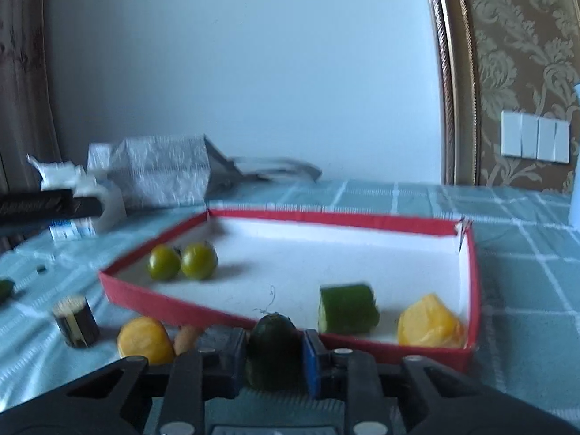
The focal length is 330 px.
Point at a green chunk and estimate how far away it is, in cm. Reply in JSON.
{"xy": [348, 308], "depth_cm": 21.3}
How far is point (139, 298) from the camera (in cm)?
25.7
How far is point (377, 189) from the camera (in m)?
0.527
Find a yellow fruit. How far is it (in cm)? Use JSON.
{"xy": [142, 336], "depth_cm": 21.0}
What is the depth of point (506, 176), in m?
0.537
